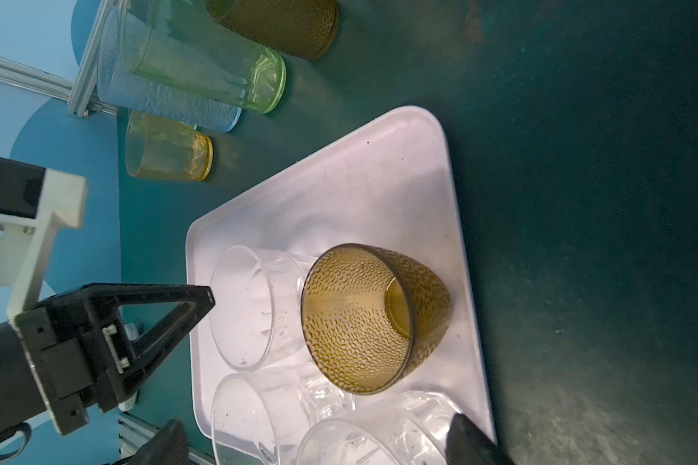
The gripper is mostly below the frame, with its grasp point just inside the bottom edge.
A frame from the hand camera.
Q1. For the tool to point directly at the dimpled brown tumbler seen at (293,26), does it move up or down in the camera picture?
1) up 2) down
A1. 1

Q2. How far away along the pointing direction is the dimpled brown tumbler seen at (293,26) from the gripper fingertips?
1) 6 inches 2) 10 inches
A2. 2

